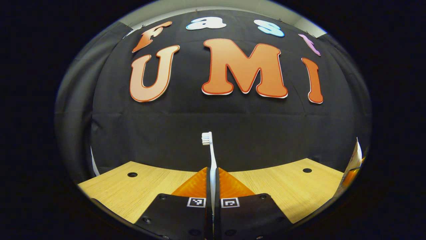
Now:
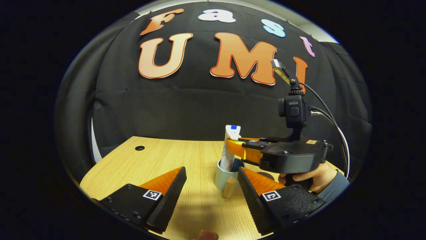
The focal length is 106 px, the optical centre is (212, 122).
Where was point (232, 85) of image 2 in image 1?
[232, 104]
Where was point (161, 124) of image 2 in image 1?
[155, 152]
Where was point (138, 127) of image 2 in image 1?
[135, 154]
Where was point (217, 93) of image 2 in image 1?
[214, 116]
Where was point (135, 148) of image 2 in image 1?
[128, 174]
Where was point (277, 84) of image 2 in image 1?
[290, 96]
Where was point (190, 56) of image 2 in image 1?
[178, 72]
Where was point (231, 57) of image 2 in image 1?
[226, 68]
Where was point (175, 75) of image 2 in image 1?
[164, 97]
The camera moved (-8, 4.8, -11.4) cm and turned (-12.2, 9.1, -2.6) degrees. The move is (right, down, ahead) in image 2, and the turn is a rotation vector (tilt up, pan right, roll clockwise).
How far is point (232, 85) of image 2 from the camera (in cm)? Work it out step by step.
Match in image 1: (232, 104)
Lens distortion: too large to triangulate
Depth: about 50.5 cm
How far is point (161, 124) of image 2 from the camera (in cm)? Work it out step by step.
Match in image 1: (155, 152)
Lens distortion: too large to triangulate
Depth: about 55.5 cm
